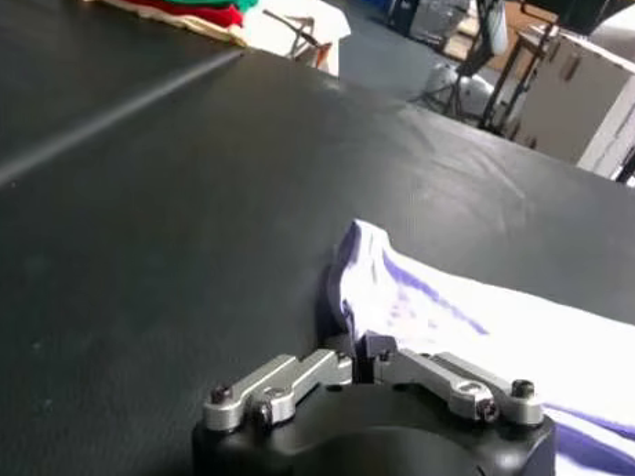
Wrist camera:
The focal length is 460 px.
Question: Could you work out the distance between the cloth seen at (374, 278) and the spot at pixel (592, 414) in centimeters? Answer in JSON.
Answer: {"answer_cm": 13.9}

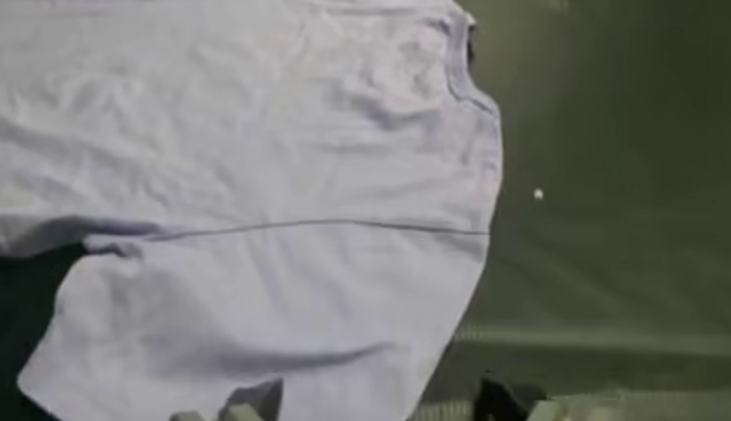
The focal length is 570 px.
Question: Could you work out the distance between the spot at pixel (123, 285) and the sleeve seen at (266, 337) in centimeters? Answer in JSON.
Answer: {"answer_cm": 7.9}

